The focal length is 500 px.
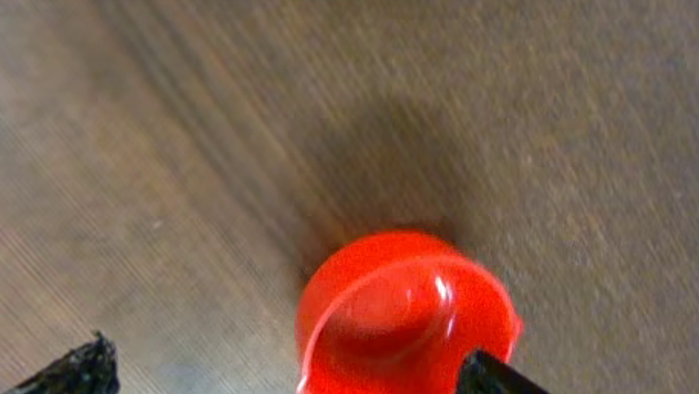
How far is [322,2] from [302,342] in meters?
0.095

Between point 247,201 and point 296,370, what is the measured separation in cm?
5.7

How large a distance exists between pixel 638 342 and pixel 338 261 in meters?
0.124

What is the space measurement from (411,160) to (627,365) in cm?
11.4

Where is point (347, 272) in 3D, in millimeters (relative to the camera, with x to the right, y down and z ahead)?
(-1, 19, 128)

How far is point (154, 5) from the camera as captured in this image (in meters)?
0.131

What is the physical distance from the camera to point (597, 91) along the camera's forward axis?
17.0 centimetres

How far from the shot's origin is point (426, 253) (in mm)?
126

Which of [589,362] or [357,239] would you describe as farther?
[589,362]

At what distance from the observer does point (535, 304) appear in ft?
0.579

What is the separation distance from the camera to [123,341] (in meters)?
0.142

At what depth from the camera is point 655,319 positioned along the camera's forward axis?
19.0cm

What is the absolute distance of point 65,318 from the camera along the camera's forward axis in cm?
13.7

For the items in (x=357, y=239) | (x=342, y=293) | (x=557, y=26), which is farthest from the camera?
(x=557, y=26)

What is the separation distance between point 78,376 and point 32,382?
1.1 cm

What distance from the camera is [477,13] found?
0.155 metres

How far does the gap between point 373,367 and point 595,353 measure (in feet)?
0.278

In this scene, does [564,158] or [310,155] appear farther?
[564,158]

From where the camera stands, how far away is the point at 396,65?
151 mm

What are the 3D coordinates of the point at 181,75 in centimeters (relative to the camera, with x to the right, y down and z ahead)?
(-4.7, -3.4, 13.6)

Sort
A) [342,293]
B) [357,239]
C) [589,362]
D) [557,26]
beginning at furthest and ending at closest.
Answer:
[589,362]
[557,26]
[357,239]
[342,293]

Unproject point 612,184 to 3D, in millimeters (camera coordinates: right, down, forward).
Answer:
(88, -4, 177)
